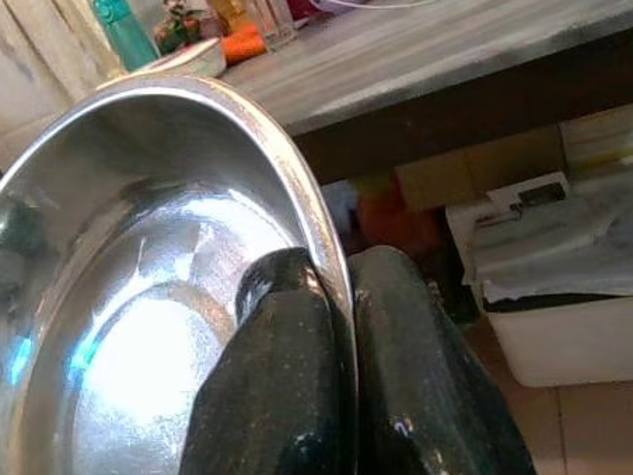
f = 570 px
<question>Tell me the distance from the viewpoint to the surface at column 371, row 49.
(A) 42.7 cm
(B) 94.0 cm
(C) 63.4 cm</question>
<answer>C</answer>
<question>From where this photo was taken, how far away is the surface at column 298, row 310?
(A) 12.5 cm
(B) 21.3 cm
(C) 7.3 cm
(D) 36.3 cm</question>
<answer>C</answer>
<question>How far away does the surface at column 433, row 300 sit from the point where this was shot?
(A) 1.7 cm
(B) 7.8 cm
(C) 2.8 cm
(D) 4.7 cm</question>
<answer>B</answer>
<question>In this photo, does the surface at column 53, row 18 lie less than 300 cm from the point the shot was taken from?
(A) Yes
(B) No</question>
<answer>A</answer>
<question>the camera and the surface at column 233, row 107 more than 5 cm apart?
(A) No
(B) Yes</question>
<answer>B</answer>
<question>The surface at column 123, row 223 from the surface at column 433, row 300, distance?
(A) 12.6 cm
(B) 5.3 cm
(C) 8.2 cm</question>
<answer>A</answer>
